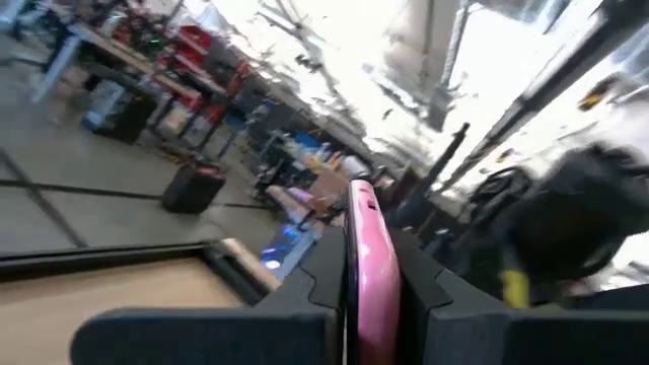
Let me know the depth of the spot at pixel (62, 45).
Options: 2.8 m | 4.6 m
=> 2.8 m
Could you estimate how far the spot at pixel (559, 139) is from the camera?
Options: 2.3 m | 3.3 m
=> 3.3 m
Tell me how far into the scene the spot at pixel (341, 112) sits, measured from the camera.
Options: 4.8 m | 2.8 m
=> 4.8 m
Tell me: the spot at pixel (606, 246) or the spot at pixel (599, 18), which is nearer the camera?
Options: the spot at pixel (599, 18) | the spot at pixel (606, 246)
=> the spot at pixel (606, 246)
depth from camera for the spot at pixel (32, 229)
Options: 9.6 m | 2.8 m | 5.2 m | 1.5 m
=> 1.5 m
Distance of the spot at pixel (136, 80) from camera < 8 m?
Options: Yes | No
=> Yes
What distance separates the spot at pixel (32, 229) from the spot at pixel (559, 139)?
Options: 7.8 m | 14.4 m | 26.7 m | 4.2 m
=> 4.2 m
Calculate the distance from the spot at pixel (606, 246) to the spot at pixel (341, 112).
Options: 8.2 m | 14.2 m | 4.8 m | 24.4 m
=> 4.8 m
